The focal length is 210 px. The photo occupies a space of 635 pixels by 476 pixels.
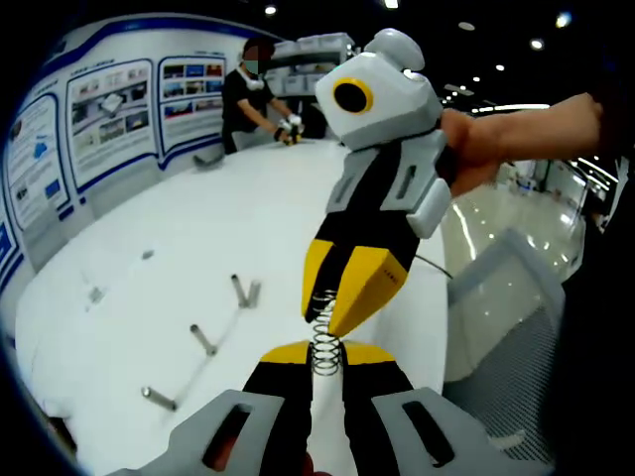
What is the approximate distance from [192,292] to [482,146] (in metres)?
0.415

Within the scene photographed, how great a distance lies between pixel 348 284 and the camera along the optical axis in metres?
0.096

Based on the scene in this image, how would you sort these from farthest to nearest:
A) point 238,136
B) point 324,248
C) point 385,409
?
point 238,136, point 324,248, point 385,409

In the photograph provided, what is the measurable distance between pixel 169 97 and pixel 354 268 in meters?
2.439

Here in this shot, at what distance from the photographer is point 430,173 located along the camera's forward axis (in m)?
0.095

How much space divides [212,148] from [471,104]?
6.819m

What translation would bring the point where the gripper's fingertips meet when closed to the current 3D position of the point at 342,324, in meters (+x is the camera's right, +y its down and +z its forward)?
(0.007, -0.020, -0.022)

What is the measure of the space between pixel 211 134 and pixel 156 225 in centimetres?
219.4

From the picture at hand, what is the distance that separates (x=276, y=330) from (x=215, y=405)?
0.224 metres

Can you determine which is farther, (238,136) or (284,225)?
(238,136)

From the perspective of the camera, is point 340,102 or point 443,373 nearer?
point 340,102

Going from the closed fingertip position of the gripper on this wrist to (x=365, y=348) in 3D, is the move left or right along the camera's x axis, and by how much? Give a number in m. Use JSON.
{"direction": "right", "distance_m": 0.018}

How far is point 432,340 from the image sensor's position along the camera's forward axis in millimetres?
242

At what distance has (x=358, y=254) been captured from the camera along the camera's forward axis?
100 millimetres

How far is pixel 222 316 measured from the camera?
0.877 feet

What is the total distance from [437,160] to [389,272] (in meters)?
0.068

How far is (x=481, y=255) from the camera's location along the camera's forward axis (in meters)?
0.280

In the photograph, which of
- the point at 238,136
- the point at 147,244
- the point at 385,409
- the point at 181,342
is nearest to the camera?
the point at 385,409

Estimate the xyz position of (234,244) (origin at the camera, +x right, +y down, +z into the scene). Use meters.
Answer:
(-0.178, 0.003, 0.410)

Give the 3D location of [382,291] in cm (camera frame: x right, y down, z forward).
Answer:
(2.9, 2.3, 9.5)

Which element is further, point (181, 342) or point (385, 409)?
point (181, 342)

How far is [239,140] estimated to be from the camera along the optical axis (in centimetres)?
126.2

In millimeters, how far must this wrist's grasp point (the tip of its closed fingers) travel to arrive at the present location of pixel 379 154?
127

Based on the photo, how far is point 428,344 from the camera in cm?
23.8

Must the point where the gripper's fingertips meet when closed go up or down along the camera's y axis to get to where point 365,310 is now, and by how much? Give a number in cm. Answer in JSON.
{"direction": "up", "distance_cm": 2.6}

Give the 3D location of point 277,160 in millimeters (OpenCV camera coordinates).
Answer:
(-220, -419, 995)

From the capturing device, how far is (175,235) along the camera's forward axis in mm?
427
